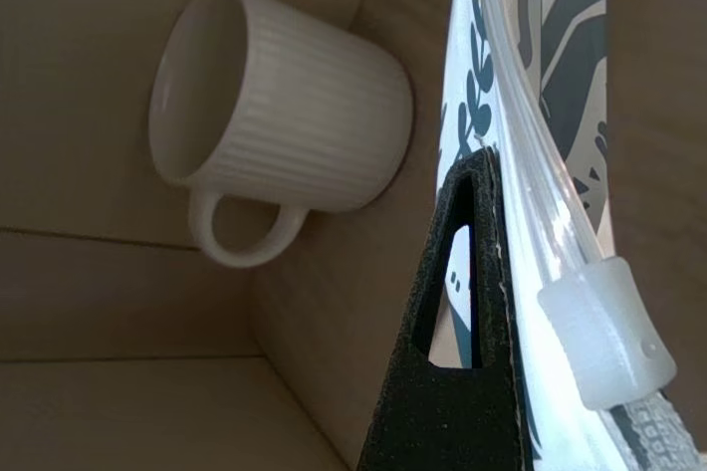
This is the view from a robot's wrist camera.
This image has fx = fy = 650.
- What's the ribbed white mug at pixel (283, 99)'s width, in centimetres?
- 11.9 centimetres
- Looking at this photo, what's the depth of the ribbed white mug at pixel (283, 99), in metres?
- 0.266 metres
